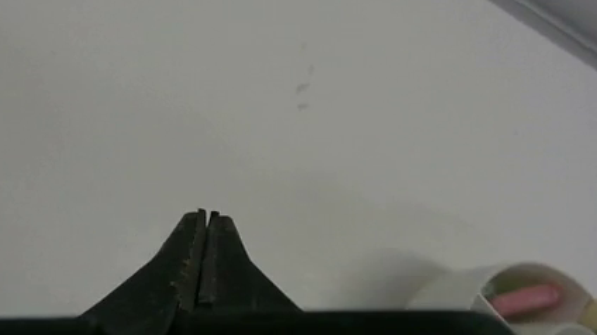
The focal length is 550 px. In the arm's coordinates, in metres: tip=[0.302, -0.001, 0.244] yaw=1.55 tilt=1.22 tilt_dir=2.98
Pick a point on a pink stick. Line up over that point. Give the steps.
Pink stick: pixel (524, 303)
Going straight down, the gripper lands at: (95, 297)
Offset right in the image ≈ 0.286 m
Offset up in the image ≈ -0.005 m
Image right, in the arm's axes = (cos(yaw), sin(yaw)) = (cos(1.55), sin(1.55)) = (0.021, 1.000)
Image up, in the arm's axes = (-sin(yaw), cos(yaw)) = (-1.000, 0.021)
Move = offset right · image right + offset up · image up = 0.286 · (0.021, 1.000) + (-0.005) · (-1.000, 0.021) = (0.011, 0.286) m
New position = tip + move = (0.302, -0.001) + (0.011, 0.286) = (0.313, 0.285) m
Length of the move = √(0.011² + 0.286²) = 0.286 m
Already lined up (within 0.02 m)? 0.286 ≥ 0.02, so no
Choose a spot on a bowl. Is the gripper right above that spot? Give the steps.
Bowl: pixel (478, 287)
Going straight down, the gripper lands at: (95, 297)
Offset right in the image ≈ 0.231 m
Offset up in the image ≈ 0.003 m
Image right, in the arm's axes = (cos(yaw), sin(yaw)) = (cos(1.55), sin(1.55)) = (0.021, 1.000)
Image up, in the arm's axes = (-sin(yaw), cos(yaw)) = (-1.000, 0.021)
Move = offset right · image right + offset up · image up = 0.231 · (0.021, 1.000) + 0.003 · (-1.000, 0.021) = (0.002, 0.231) m
New position = tip + move = (0.302, -0.001) + (0.002, 0.231) = (0.304, 0.230) m
Length of the move = √(0.002² + 0.231²) = 0.231 m
Lined up (within 0.02 m)? 0.231 ≥ 0.02, so no
